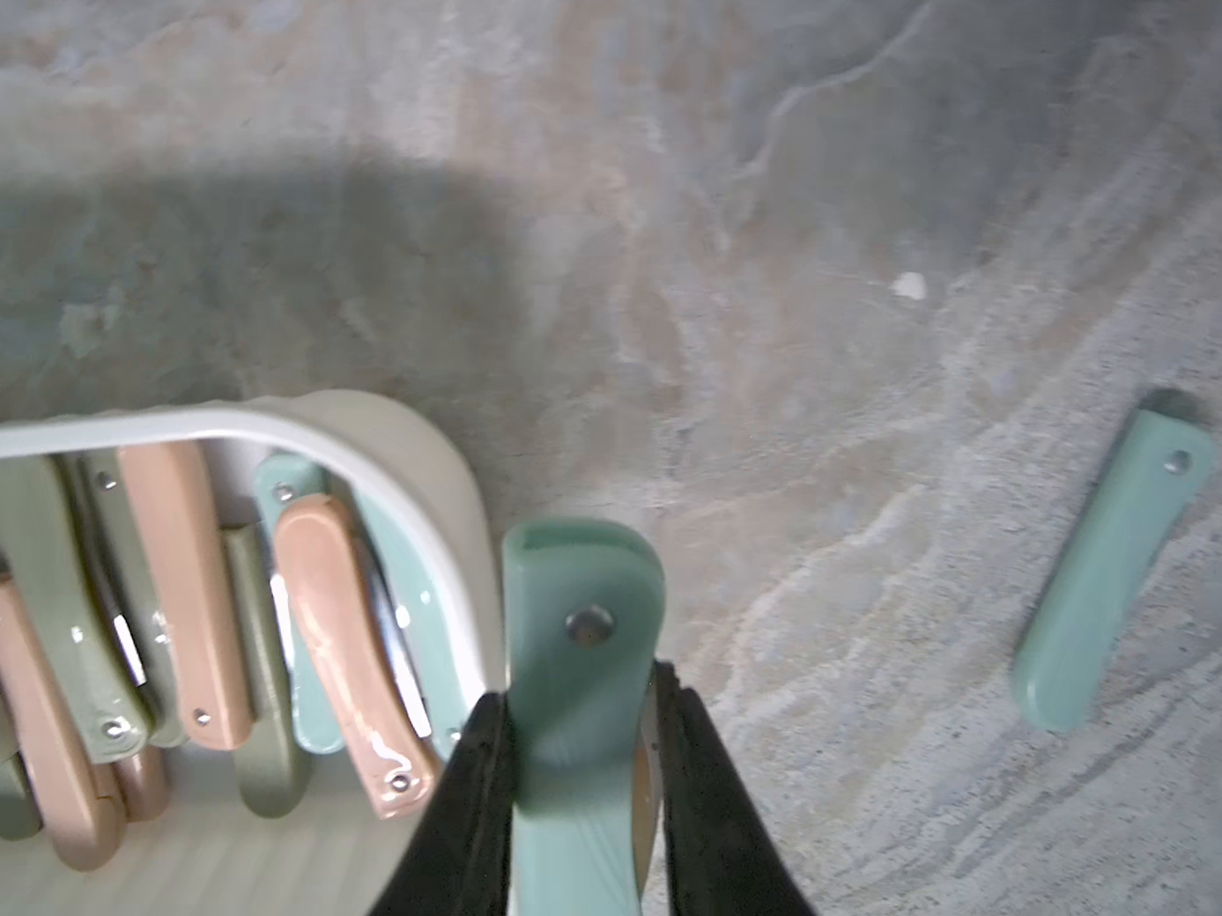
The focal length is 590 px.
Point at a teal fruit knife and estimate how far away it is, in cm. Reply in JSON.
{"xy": [577, 594], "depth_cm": 7.5}
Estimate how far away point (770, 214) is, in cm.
16.6
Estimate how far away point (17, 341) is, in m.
0.180
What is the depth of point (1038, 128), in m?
0.159
